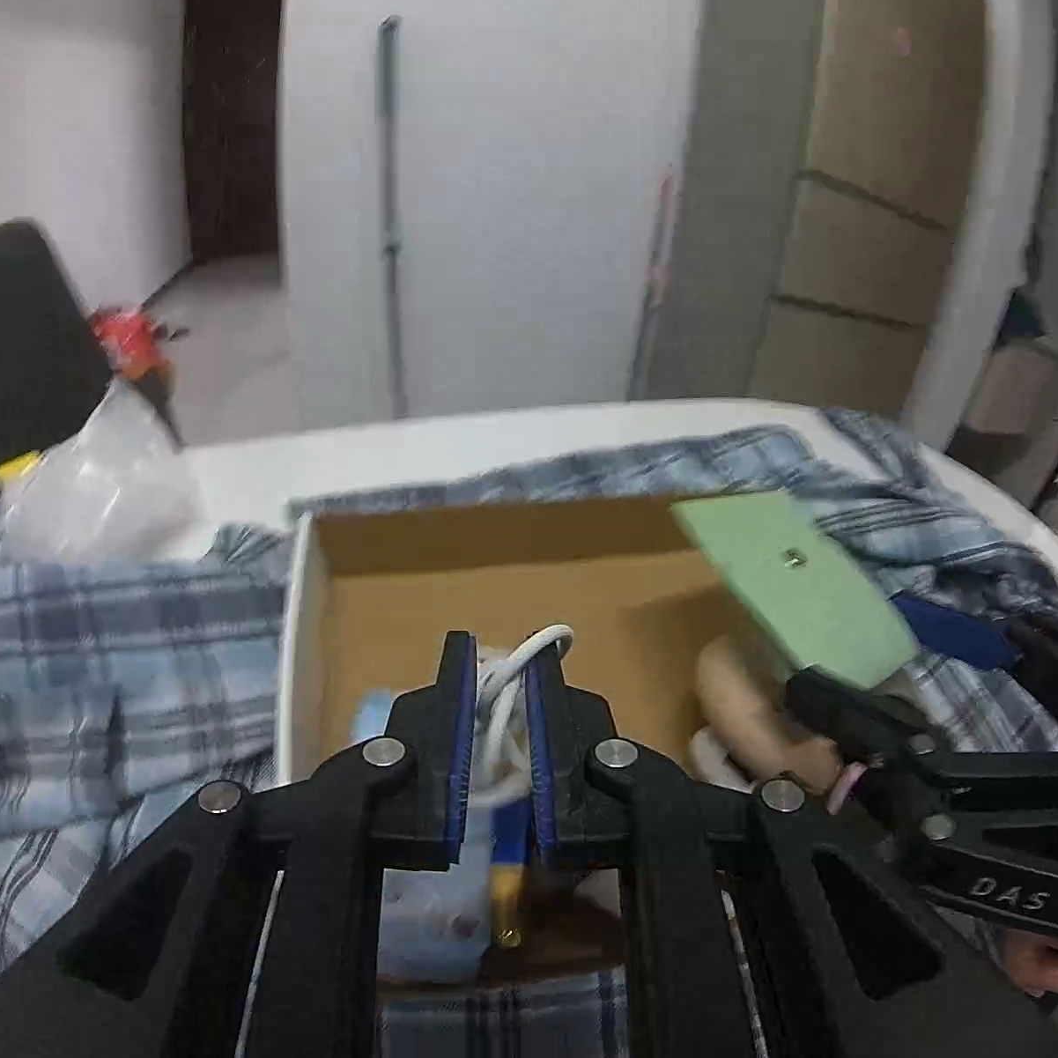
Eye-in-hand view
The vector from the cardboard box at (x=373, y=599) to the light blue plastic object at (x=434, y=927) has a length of 154 millimetres.
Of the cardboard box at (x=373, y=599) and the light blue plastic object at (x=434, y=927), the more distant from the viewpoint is the cardboard box.
